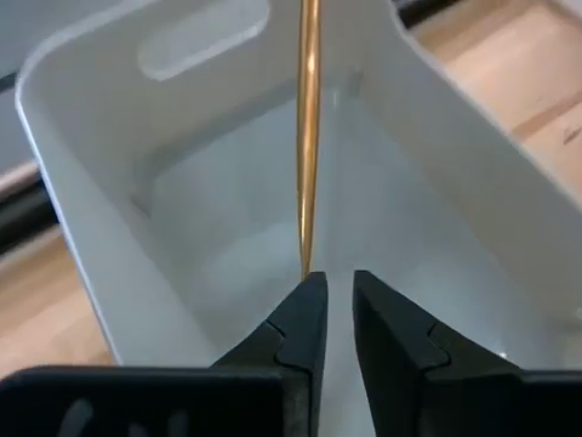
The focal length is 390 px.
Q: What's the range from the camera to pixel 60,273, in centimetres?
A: 17.8
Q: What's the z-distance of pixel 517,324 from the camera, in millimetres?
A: 150
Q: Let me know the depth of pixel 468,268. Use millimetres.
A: 161
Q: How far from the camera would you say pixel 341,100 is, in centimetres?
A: 20.0
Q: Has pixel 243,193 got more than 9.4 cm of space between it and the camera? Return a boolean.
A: true
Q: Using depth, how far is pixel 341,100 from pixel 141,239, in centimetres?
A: 11.7
